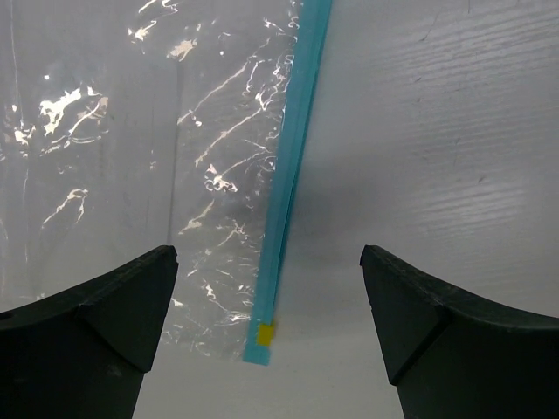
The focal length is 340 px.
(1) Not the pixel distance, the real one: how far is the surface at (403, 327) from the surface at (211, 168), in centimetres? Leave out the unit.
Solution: 12.3
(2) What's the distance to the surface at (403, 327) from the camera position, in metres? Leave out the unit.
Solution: 0.103
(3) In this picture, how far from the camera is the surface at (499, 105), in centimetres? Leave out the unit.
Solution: 15.1
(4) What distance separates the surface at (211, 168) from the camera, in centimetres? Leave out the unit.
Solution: 18.1
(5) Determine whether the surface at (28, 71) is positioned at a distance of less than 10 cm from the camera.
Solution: No
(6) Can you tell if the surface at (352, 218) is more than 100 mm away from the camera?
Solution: Yes
